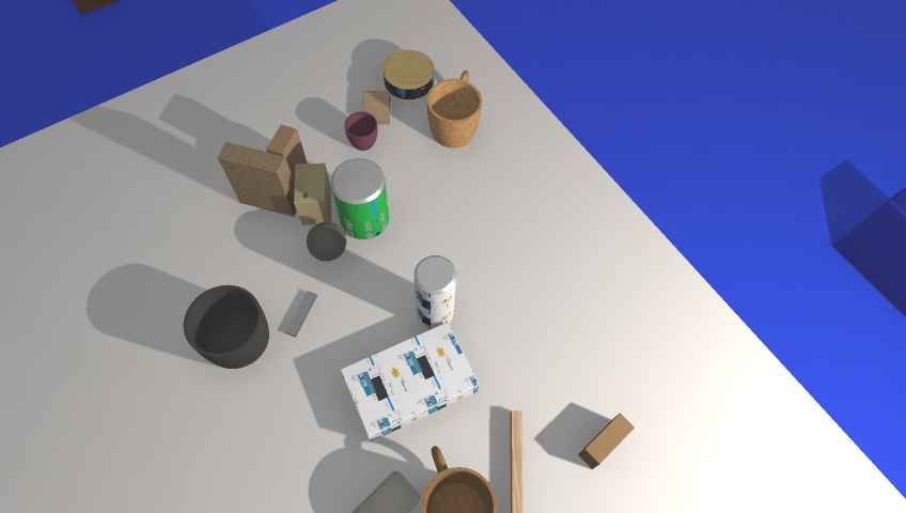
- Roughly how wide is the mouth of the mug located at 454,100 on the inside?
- 0.077m.
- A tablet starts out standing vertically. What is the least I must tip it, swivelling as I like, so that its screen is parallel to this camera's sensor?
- 64 degrees.
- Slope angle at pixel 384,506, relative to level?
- 0 degrees.
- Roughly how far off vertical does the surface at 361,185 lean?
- 90 degrees.
